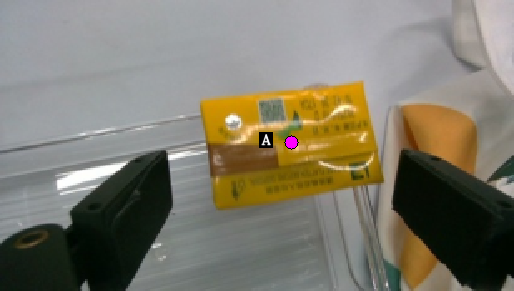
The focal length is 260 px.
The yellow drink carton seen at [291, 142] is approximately five centimetres in width.
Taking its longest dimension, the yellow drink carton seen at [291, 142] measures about seven centimetres.
